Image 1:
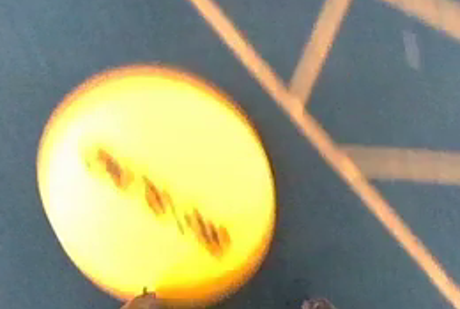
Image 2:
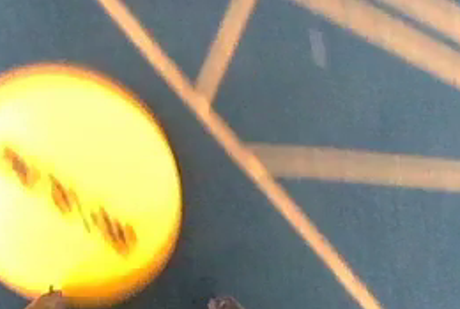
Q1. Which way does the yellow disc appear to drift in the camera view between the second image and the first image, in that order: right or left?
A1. right

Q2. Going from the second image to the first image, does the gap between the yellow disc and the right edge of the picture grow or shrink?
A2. shrink

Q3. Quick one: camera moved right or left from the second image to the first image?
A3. left

